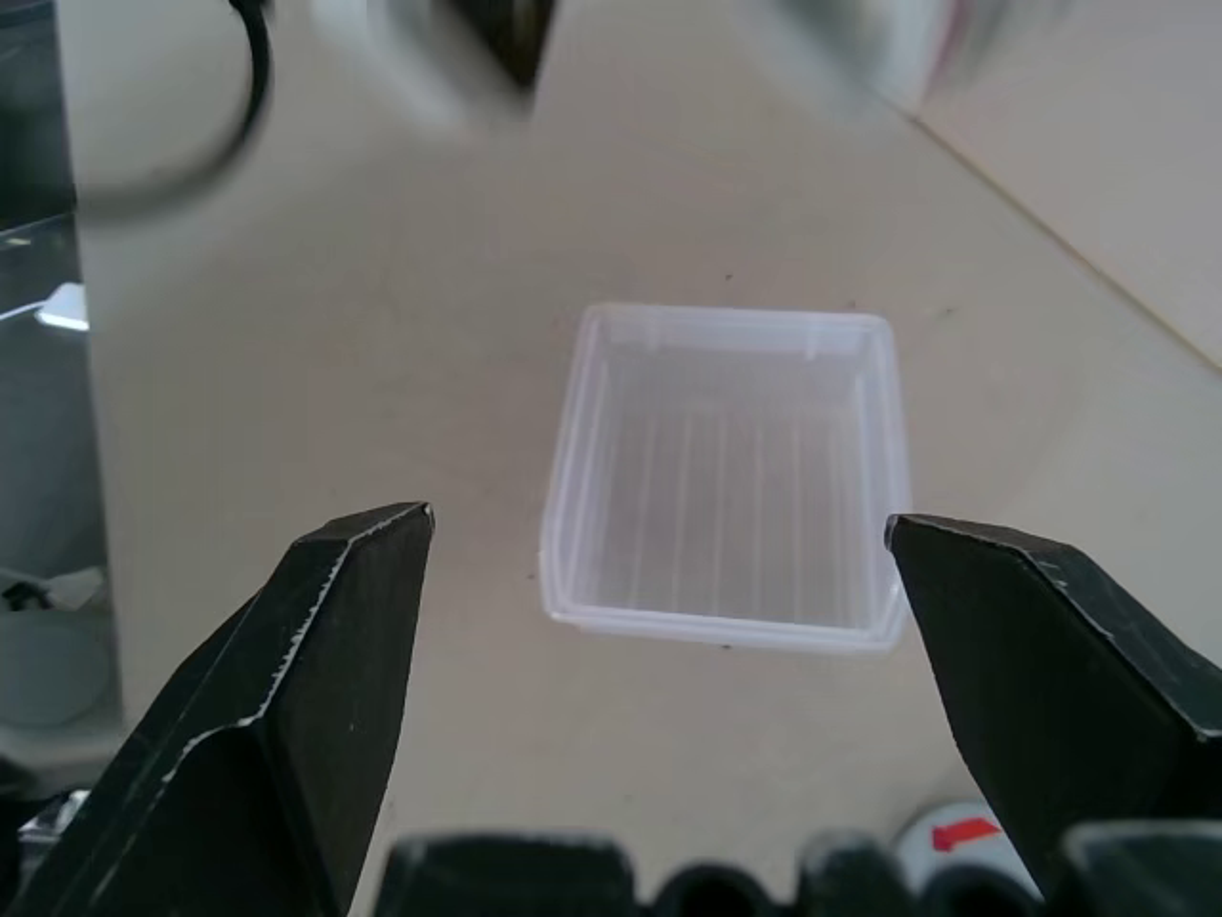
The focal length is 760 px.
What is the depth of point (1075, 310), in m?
0.304
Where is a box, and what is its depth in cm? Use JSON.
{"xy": [730, 474], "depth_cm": 26.7}
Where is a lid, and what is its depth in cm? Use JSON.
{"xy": [948, 833], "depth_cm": 20.5}
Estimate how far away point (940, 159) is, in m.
0.354
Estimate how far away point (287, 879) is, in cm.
6.4
